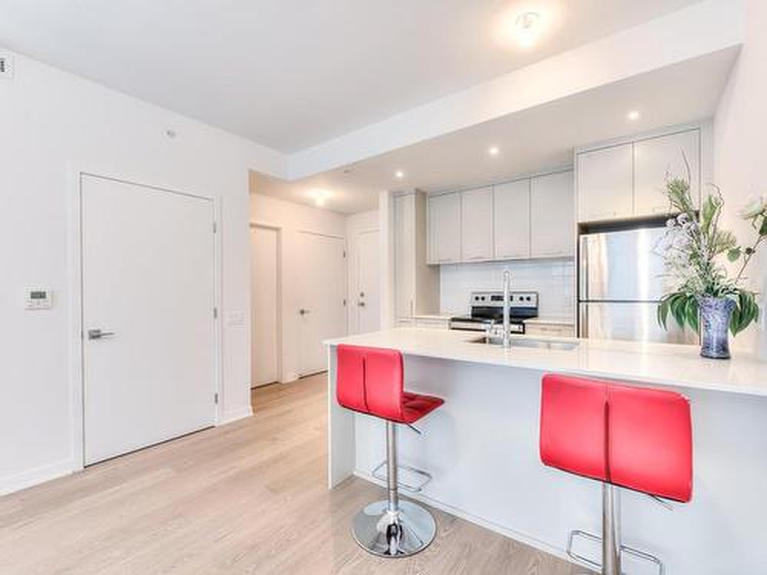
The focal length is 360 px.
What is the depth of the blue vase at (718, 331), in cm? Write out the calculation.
Edge pixels: (716, 297), (716, 359)
True size ≈ 26.7 cm
Apparent size = 359 − 297 = 62 px
Depth = focal length × true size ÷ apparent size = 360 × 26.7 ÷ 62 = 155.0 cm
